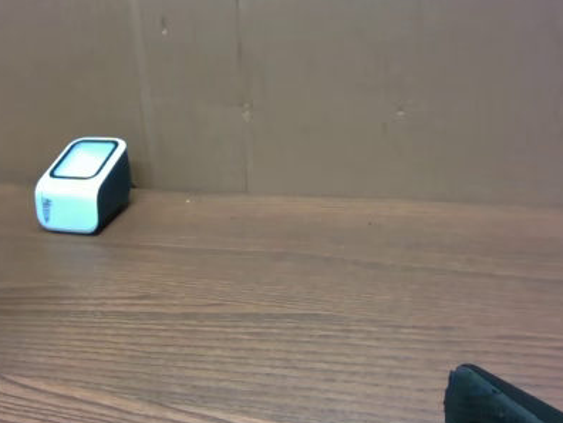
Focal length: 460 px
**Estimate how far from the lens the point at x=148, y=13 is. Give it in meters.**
Around 0.576 m.

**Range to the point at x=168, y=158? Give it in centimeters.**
Around 65.6 cm.

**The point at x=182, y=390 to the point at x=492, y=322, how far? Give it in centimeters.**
Around 25.8 cm.

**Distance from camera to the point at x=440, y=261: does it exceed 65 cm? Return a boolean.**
False

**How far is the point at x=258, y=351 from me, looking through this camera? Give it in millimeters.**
Around 367 mm.

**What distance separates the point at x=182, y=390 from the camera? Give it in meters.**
Around 0.327 m.

